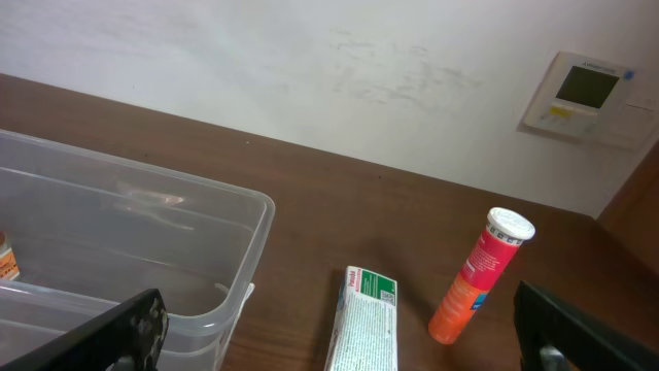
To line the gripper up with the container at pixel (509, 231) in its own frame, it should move 132 mm right and 60 mm down.
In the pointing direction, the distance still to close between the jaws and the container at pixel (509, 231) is 135 mm.
